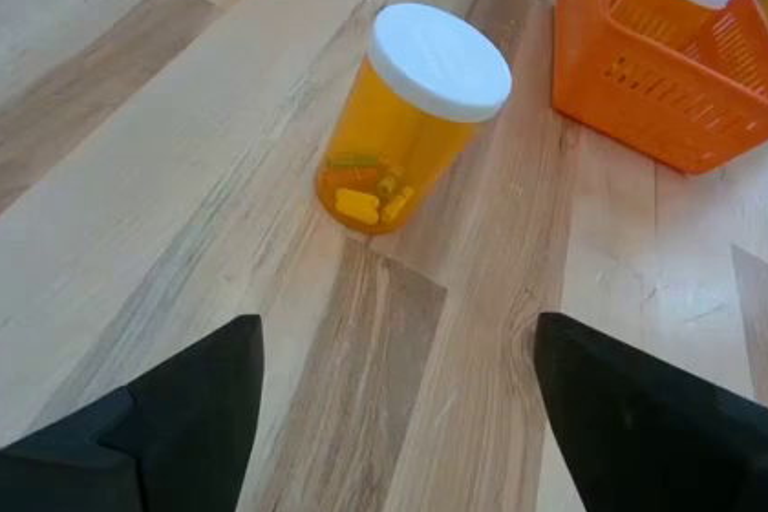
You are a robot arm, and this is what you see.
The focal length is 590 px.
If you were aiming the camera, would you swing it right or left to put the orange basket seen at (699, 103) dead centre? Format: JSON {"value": "right"}
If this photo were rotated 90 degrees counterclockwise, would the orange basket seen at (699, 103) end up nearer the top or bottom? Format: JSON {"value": "top"}
